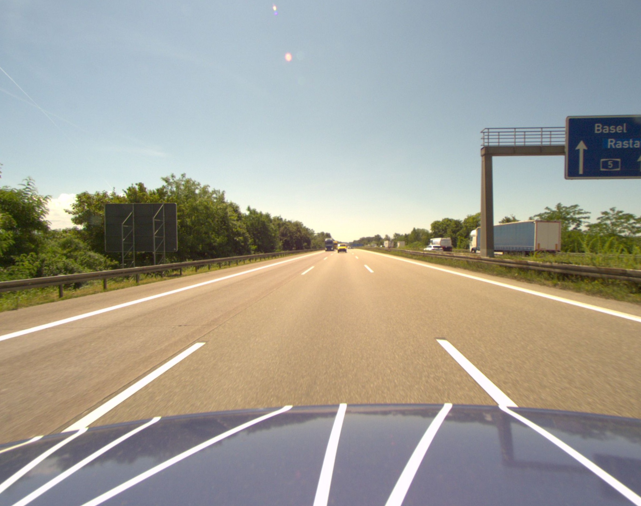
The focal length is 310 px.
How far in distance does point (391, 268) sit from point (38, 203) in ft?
61.2

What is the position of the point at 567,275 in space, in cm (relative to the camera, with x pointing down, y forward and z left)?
(70, 915, -777)

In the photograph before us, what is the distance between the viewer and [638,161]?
1578cm

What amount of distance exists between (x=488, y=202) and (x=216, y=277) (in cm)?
1587

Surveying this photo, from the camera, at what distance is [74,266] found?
15.9m

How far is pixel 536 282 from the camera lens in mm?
10427

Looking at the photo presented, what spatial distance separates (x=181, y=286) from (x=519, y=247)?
33.1m

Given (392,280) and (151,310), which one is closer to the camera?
(151,310)

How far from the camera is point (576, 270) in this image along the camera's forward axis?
873cm

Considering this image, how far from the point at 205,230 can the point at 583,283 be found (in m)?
29.7

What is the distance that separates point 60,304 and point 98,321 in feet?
13.3

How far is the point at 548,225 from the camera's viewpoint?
2748 centimetres

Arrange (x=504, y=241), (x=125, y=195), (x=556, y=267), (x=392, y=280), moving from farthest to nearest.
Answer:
(x=504, y=241)
(x=125, y=195)
(x=392, y=280)
(x=556, y=267)

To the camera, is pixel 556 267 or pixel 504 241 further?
pixel 504 241

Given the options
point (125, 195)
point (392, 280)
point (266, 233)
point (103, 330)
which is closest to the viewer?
point (103, 330)

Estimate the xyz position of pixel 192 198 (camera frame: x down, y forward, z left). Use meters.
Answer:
(-5.40, 31.54, 12.48)

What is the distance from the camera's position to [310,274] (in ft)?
57.2

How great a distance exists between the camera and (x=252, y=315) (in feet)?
25.3

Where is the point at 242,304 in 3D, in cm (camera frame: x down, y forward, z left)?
(150, 923, 222)

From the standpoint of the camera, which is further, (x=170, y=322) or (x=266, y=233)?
(x=266, y=233)

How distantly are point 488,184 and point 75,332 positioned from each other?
60.7 ft

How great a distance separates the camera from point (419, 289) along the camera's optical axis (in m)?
10.4

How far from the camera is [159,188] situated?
28433 millimetres
